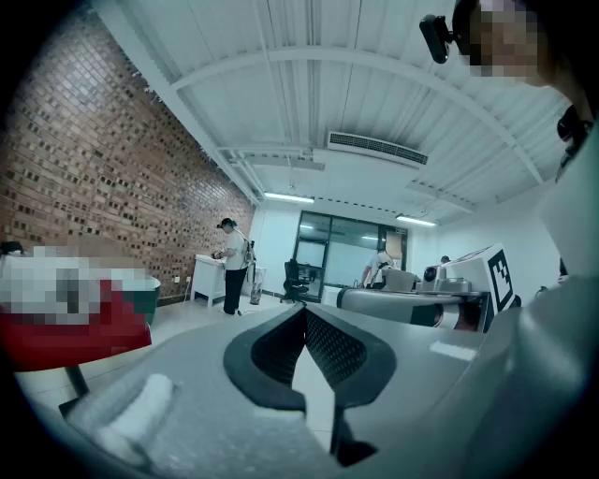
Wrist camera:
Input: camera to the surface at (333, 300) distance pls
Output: approximately 2937 mm
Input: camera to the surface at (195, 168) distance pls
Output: approximately 1707 mm
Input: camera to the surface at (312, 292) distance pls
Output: approximately 3849 mm
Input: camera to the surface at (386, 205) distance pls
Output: approximately 3255 mm
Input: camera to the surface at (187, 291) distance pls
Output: approximately 1936 mm
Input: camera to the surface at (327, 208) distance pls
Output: approximately 4044 mm
